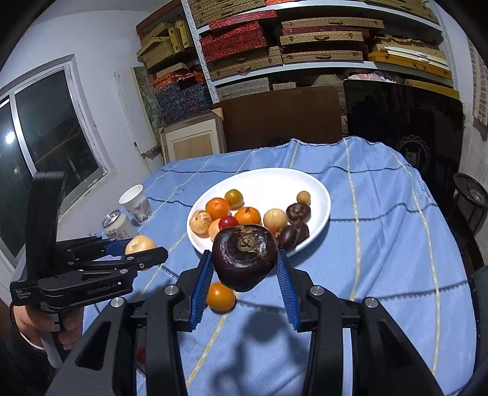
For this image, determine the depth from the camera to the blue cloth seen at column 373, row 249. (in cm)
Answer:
21.6 centimetres
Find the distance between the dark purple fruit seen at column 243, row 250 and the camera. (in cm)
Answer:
11.4 centimetres
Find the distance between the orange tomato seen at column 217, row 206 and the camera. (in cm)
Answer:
33.3 centimetres
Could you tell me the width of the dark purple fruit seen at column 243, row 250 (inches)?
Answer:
1.6 inches
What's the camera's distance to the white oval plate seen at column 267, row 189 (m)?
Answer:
0.404 metres
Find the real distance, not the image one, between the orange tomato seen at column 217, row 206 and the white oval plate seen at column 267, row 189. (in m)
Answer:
0.126 metres
